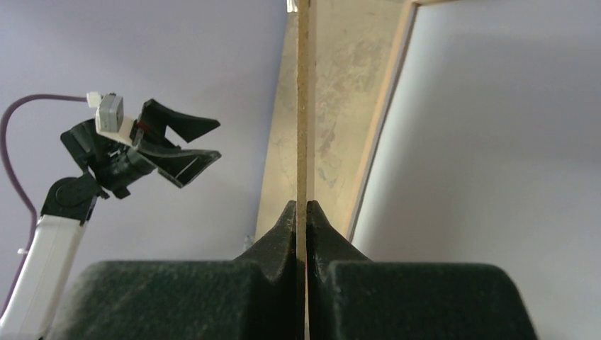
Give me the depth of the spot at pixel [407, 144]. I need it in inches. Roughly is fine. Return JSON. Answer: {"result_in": 15}
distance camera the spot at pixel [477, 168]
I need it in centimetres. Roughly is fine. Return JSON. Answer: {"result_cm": 30}
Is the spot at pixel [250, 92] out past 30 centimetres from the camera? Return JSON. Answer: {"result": true}
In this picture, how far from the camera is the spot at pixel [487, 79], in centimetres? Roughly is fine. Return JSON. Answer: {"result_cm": 30}
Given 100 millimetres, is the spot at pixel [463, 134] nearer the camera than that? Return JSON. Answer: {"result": false}
